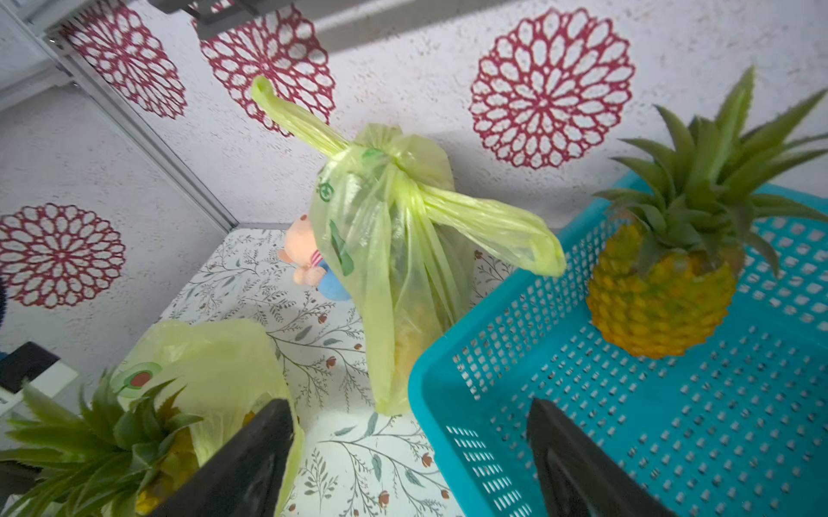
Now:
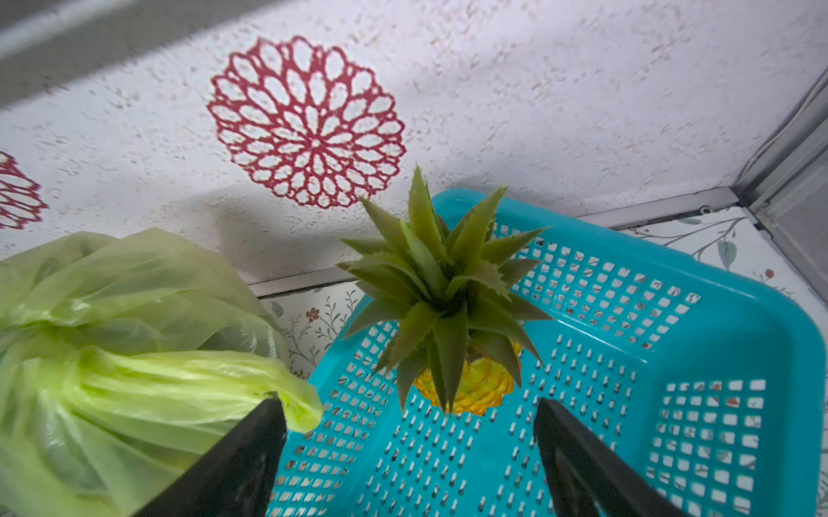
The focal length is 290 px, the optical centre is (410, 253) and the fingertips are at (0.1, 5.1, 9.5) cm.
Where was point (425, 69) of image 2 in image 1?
[680, 45]
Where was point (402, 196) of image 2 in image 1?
[592, 168]
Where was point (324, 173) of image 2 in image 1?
[534, 132]
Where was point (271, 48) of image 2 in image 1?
[555, 16]
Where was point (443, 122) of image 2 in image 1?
[671, 98]
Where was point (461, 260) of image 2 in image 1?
[741, 161]
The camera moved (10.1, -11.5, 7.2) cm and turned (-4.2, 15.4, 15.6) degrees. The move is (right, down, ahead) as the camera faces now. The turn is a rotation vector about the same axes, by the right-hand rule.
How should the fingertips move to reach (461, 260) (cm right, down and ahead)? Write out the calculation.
Same point in image 1: (741, 161)
Lens distortion: small
With the camera's turn undone = (741, 161) rotated by (4.2, -15.4, -15.6) degrees = (578, 97)
Disparity in y = 97 - 260 = -163 px
Pixels from centre = 97 - 253 = -156 px
Depth = (focal length · move down - pixels from centre · move ahead) / disparity = (290 · (-11.5) - (-156) · 7.2) / (-163) = (-3335 - (-1123.2)) / (-163) = -2211.8 / (-163) = 13.6 cm
Right of the camera = (x - centre x) · depth / focal length = (461 - 410) · 13.6 / 290 = 2.4 cm
Down from the camera = (y - centre y) · depth / focal length = (260 - 253) · 13.6 / 290 = 0.3 cm
Offset = (right, down, depth) - fingertips = (2.4, 0.3, 13.6) - (0.1, 5.1, 9.5) = (2.3, -4.8, 4.1) cm
Between the fingers? no
